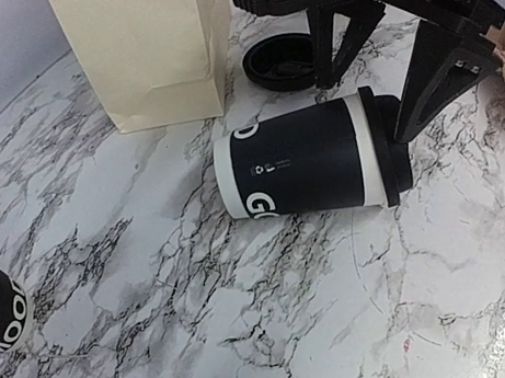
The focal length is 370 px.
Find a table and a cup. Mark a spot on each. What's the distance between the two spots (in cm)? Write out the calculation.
Table: pixel (389, 328), depth ≈ 24.8 cm
Cup: pixel (307, 169), depth ≈ 23.1 cm
Difference across the image ≈ 12.0 cm
Depth difference = 24.8 − 23.1 = 1.7 cm
Straight-line distance = √(difference across the image² + depth difference²) = √(12.0² + 1.7²) = 12.1 cm
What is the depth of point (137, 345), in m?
0.242
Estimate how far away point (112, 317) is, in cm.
25.1
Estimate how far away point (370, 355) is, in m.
0.240
